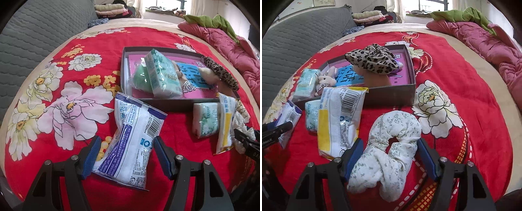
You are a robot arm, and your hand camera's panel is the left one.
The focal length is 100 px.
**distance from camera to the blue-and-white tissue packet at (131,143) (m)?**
Roughly 0.101 meters

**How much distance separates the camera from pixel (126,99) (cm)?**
Roughly 12.6 centimeters

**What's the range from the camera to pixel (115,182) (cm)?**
Roughly 10.0 centimeters

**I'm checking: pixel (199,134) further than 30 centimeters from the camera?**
No

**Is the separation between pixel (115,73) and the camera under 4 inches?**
No

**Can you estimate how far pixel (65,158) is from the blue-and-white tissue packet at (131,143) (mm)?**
Roughly 109 millimeters

